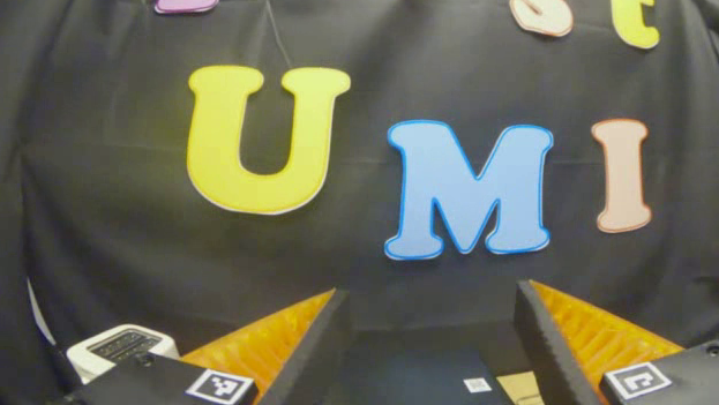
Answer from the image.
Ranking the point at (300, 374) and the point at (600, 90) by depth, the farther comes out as the point at (600, 90).
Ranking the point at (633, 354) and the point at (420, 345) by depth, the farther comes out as the point at (420, 345).
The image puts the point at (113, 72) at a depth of 69.6 cm.
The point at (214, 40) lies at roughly 69.9 cm from the camera.
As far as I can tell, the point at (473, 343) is 72.2 cm from the camera.
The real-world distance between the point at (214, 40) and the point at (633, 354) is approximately 86.4 cm.
